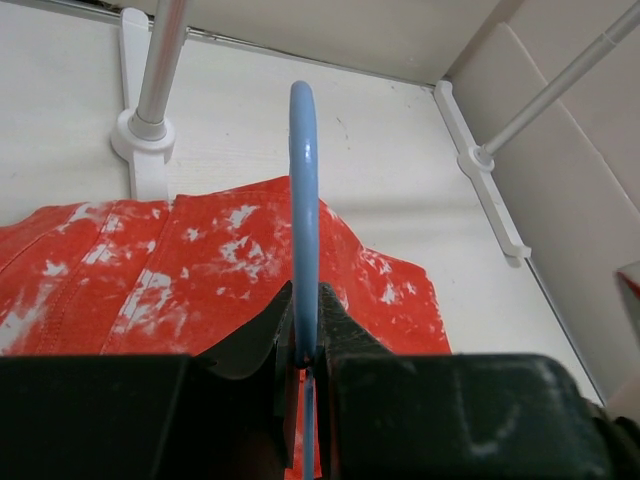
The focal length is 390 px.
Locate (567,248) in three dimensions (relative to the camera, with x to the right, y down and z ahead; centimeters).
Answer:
(38.8, 0.4, 61.6)

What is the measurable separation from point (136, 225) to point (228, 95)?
25.5cm

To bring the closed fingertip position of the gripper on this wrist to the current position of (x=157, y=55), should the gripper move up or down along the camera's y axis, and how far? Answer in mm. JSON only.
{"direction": "up", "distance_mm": 170}

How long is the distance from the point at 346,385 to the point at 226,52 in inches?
23.48

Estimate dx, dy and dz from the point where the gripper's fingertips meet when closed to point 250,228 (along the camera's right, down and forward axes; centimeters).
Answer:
(-5.1, -3.0, 16.1)

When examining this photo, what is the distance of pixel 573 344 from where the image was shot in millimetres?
595

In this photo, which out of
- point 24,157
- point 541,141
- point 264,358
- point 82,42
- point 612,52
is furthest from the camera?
point 541,141

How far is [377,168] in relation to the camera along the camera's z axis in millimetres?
562

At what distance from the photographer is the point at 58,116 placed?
38.2 cm

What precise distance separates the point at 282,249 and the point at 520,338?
0.392 metres

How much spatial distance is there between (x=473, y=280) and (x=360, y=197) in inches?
7.65

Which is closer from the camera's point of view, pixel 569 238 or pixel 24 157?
pixel 24 157

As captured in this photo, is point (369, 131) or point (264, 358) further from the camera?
point (369, 131)

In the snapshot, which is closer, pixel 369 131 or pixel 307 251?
pixel 307 251

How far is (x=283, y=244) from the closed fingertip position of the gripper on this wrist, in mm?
156

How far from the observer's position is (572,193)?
1.991 feet

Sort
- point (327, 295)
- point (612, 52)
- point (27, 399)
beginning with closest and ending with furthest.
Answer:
point (27, 399), point (327, 295), point (612, 52)

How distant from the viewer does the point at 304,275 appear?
98mm

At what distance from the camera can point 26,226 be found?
0.959 ft

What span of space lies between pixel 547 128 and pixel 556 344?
345 millimetres

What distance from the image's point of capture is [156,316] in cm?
27.9

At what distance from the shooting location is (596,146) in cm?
57.7

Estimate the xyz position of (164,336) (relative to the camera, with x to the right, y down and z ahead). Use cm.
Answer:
(-11.0, 6.3, 27.2)

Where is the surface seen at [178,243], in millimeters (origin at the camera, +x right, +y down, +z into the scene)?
(-117, -2, 316)

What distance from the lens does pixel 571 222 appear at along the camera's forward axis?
0.610m

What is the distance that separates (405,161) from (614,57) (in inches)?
12.72

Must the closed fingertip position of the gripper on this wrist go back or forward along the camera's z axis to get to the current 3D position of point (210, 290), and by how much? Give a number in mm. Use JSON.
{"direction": "forward", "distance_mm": 147}
